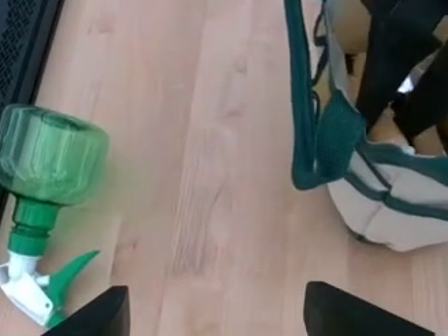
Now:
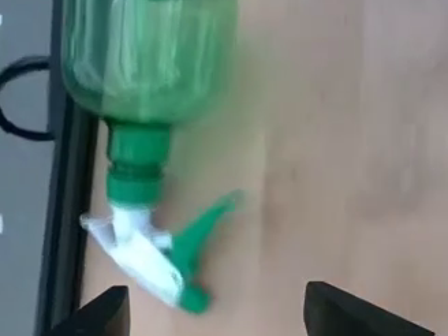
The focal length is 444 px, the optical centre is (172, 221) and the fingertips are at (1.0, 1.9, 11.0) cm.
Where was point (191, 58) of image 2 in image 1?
[78, 164]
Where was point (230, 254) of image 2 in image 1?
[87, 293]
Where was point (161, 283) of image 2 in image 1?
[38, 310]
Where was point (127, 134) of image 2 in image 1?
[29, 205]
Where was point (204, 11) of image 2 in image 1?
[89, 139]
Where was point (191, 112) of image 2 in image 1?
[73, 198]
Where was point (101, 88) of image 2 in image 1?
[15, 174]
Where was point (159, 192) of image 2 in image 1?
[44, 247]
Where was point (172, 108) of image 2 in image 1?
[61, 194]
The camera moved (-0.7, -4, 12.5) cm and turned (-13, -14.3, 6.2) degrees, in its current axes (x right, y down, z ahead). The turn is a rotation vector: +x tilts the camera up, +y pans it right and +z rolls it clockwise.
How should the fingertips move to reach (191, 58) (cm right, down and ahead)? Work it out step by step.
In image 1: (78, 164)
Lens distortion: small, but the shift is too small to rely on once the turn is undone
Depth ≈ 21.5 cm
Right of the camera = (x - centre x) × depth / focal length = (191 - 172) × 21.5 / 444 = 0.9 cm
Down from the camera = (y - centre y) × depth / focal length = (58 - 221) × 21.5 / 444 = -7.9 cm
From the fingertips = (right, down, depth) - fingertips = (0.9, -7.9, 21.5) - (1.0, 1.9, 11.0) = (-0.1, -9.8, 10.5) cm
Between the fingers? no
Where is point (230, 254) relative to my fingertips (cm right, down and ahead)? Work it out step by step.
In image 1: (87, 293)
Lens distortion: small
Corrected for the turn = (87, 293) rotated by (13, 14.3, -6.2) degrees = (202, 194)
Disparity in y = 194 - 254 = -60 px
Pixels from centre = 194 - 221 = -27 px
Depth = (focal length × move down - pixels from centre × move ahead) / disparity = (444 × (-4) - (-27) × 12.5) / (-60) = (-1776 - (-337.5)) / (-60) = -1438.5 / (-60) = 24.0 cm
Right of the camera = (x - centre x) × depth / focal length = (230 - 172) × 24.0 / 444 = 3.1 cm
Down from the camera = (y - centre y) × depth / focal length = (254 - 221) × 24.0 / 444 = 1.8 cm
From the fingertips = (right, down, depth) - fingertips = (3.1, 1.8, 24.0) - (1.0, 1.9, 11.0) = (2.1, -0.1, 13.0) cm
Between the fingers? no
